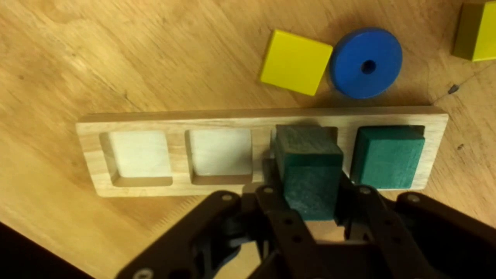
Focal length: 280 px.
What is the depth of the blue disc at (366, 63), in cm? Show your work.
Physical size: about 3.8 cm
Edges: (329, 63), (401, 63)
Size in the image = 401 - 329 = 72 px
Distance = focal length * physical size / size in the image = 280 * 3.8 / 72 = 14.8 cm
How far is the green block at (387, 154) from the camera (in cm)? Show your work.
Physical size: about 3.7 cm
Edges: (381, 188), (393, 125)
Size in the image = sqrt((393 - 381)^2 + (188 - 125)^2) = 64 px
Distance = focal length * physical size / size in the image = 280 * 3.7 / 64 = 16.2 cm
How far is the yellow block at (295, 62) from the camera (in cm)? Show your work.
Physical size: about 3.2 cm
Edges: (266, 54), (323, 71)
Size in the image = sqrt((323 - 266)^2 + (71 - 54)^2) = 59 px
Distance = focal length * physical size / size in the image = 280 * 3.2 / 59 = 15.2 cm
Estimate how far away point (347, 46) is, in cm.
14.8
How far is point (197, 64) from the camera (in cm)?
16.2
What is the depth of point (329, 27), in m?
0.154
